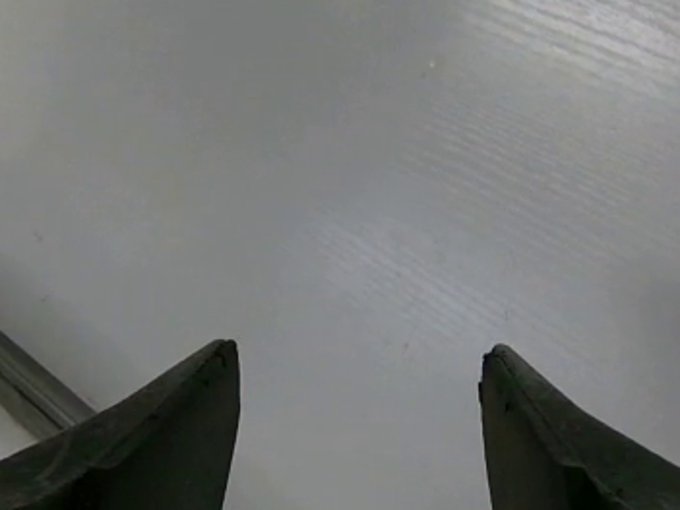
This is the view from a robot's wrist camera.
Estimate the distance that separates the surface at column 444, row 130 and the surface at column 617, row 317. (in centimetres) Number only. 10.1
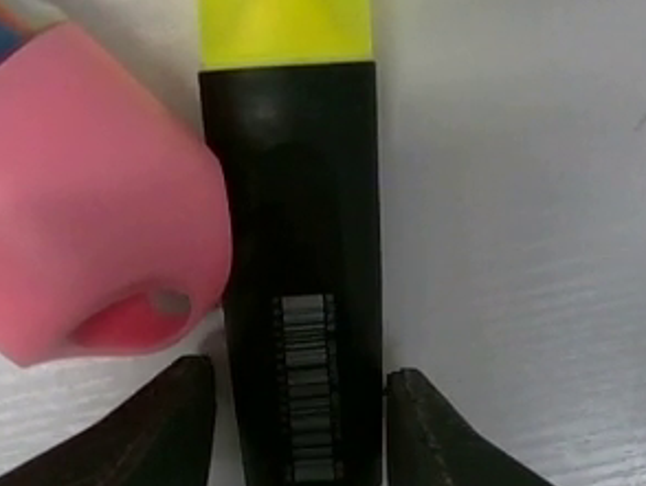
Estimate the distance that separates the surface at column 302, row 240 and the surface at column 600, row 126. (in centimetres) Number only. 5.6
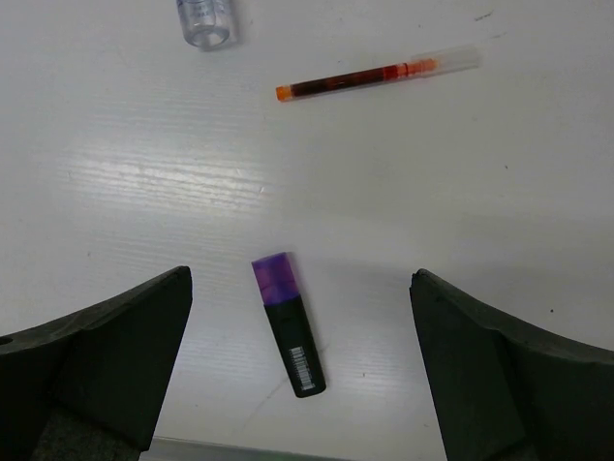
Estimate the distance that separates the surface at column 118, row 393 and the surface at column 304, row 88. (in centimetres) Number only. 22.4
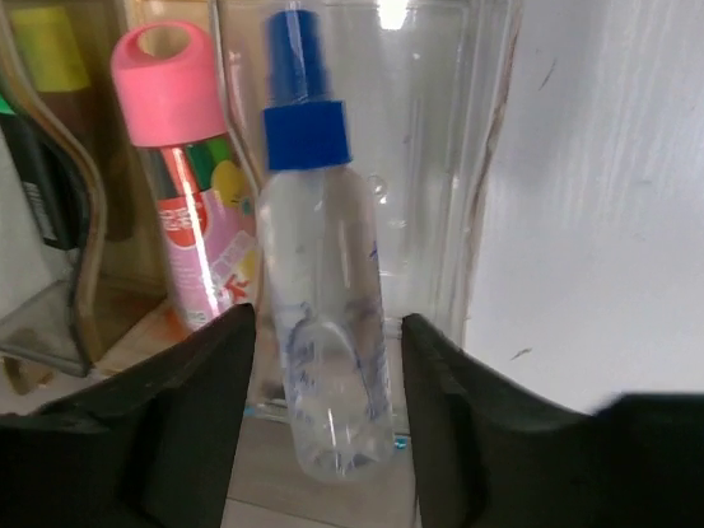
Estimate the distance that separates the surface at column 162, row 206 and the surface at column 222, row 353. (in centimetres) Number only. 10.8
